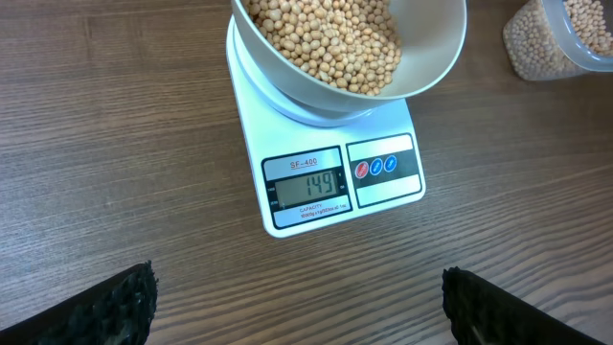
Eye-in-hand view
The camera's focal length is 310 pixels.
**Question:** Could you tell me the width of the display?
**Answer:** Maybe 2.0 cm.

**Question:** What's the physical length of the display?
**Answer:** Best guess, 4.9 cm.

